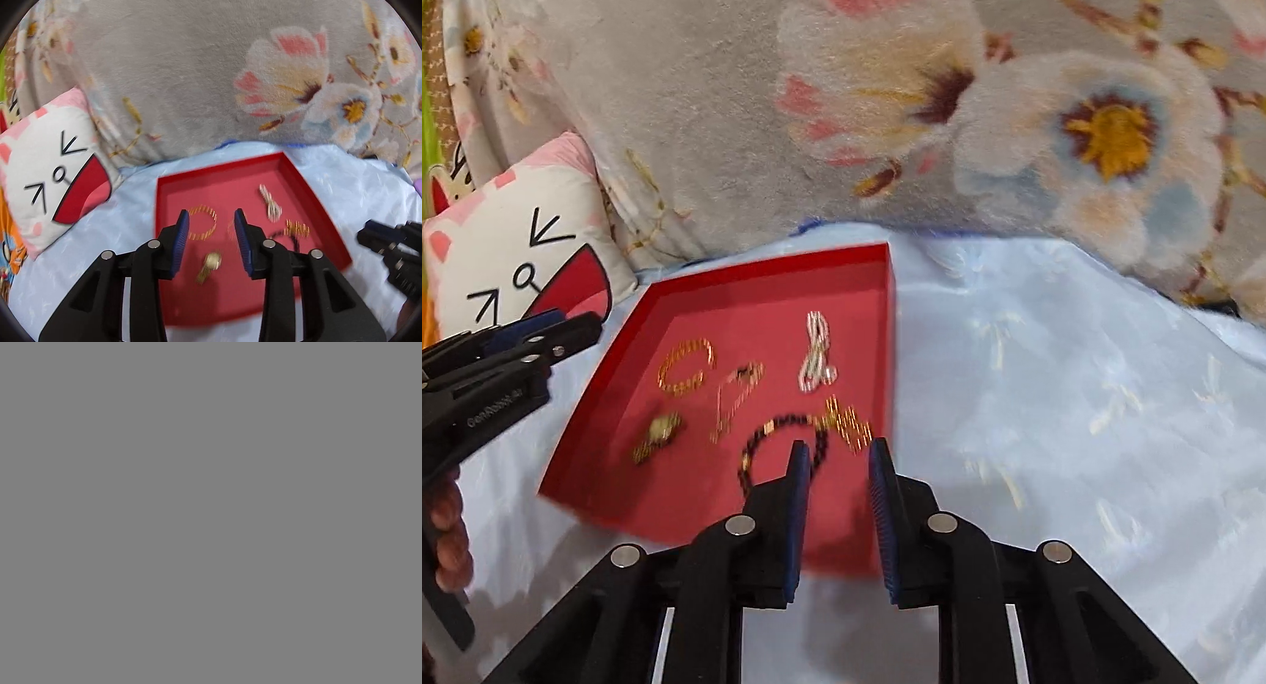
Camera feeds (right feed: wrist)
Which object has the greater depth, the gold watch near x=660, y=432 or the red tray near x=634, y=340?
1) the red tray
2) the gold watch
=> 1
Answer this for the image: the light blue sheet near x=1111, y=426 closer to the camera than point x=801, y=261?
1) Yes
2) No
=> 1
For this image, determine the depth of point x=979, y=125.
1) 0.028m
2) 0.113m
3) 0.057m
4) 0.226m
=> 4
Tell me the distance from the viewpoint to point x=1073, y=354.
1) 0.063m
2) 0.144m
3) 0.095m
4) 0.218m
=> 4
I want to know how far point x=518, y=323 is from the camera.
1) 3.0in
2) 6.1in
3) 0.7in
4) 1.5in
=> 2
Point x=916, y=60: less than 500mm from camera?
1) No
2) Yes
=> 2
